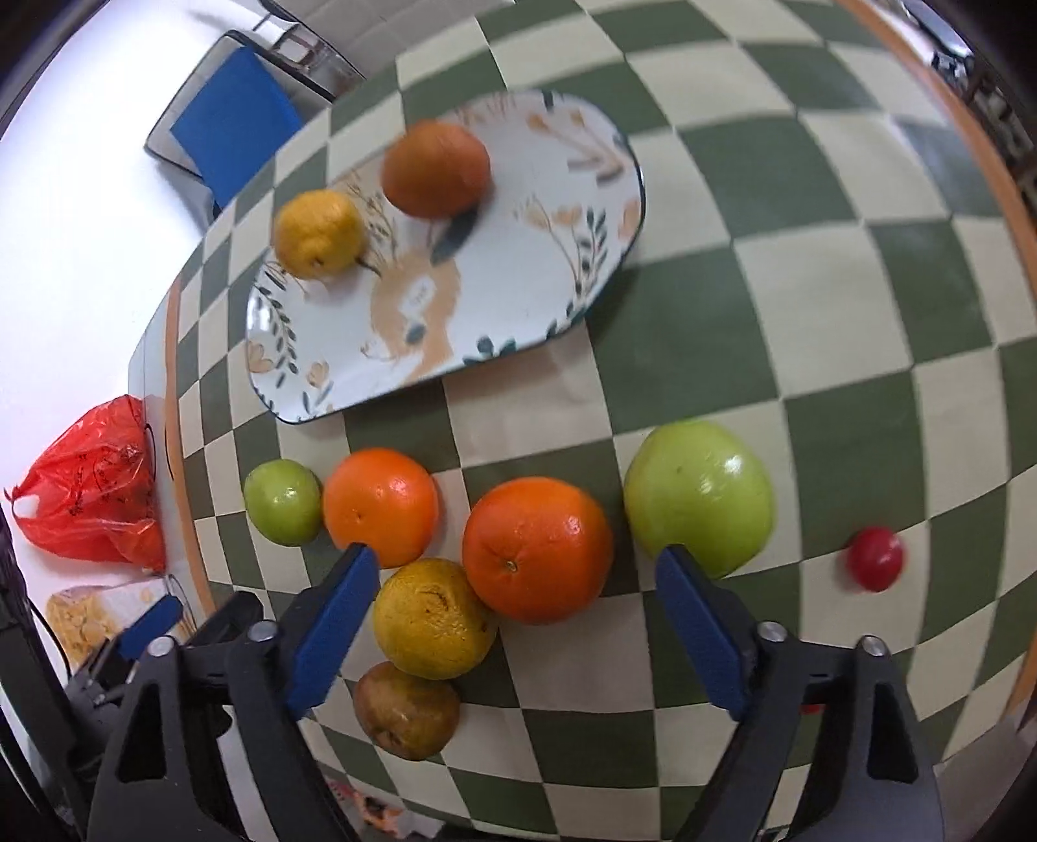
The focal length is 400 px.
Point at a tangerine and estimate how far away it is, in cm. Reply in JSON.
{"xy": [538, 536], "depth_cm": 14.3}
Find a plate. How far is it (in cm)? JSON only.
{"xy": [473, 287], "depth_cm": 18.8}
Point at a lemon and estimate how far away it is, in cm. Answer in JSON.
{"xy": [433, 627], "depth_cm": 15.5}
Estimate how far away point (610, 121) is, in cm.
13.6
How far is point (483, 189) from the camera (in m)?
0.169
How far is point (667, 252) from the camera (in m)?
0.159
